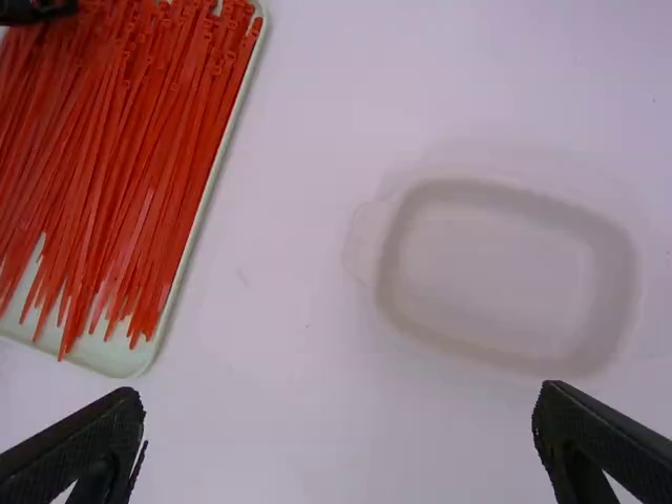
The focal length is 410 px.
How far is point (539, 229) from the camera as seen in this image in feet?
1.102

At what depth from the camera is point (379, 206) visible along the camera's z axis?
1.036 feet

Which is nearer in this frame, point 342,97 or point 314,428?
point 314,428

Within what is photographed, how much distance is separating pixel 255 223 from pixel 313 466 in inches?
8.38

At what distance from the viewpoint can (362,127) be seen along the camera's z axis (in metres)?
0.368

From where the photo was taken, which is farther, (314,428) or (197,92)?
(197,92)

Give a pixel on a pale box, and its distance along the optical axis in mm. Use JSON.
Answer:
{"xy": [504, 273], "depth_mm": 337}

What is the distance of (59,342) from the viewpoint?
0.376m

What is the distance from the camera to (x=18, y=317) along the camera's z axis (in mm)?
385

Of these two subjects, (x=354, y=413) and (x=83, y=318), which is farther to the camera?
(x=83, y=318)

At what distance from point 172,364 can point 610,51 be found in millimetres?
467

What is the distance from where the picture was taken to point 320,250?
35.9 centimetres

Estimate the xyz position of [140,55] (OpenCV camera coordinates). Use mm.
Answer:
(-189, -194, 392)

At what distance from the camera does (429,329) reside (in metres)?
0.339

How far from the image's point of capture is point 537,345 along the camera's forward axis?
1.073 feet

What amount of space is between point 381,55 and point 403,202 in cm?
15.2

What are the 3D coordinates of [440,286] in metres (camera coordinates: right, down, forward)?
(0.085, 0.024, 0.342)

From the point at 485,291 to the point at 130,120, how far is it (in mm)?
357
